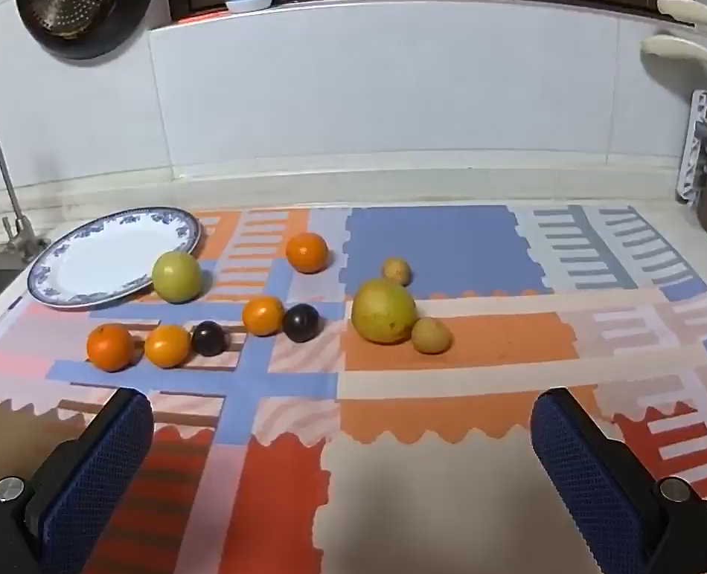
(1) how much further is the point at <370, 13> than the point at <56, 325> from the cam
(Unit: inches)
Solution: Approximately 3 inches.
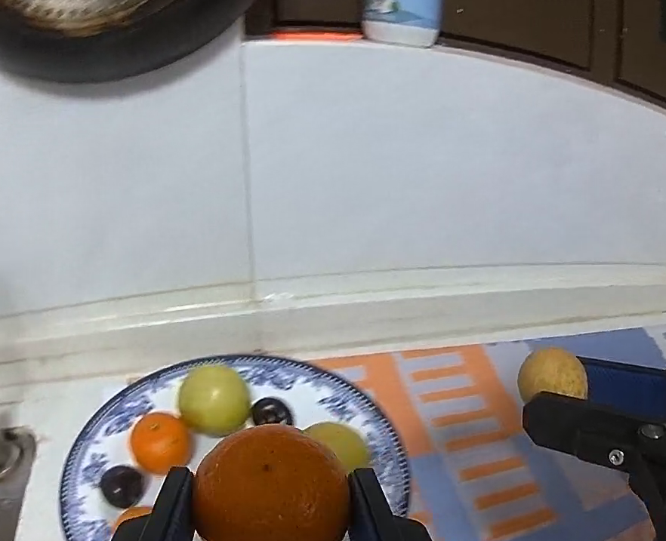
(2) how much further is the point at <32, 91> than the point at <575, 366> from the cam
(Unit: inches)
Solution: Approximately 4 inches.
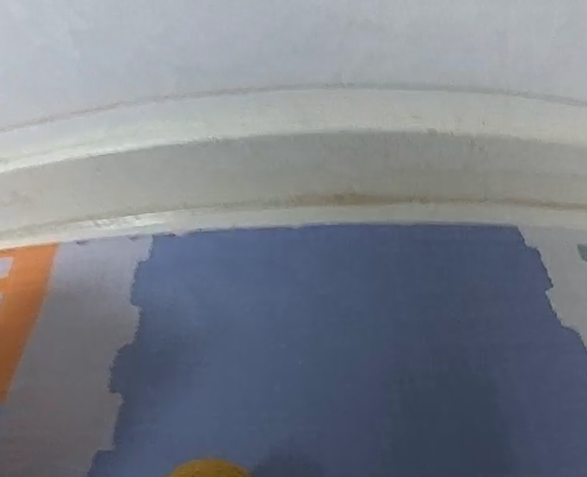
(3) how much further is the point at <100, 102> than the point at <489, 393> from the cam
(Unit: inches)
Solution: Approximately 3 inches.
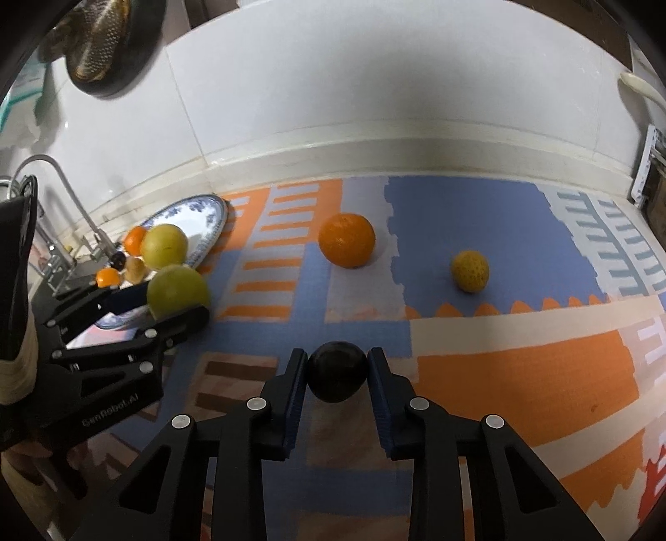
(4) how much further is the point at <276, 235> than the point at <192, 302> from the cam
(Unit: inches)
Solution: Approximately 3 inches.
